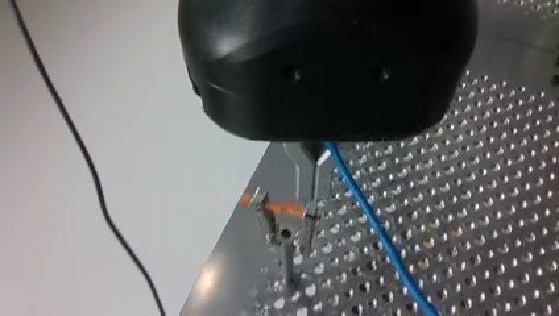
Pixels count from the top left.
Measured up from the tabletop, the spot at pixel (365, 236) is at 0.000 m.
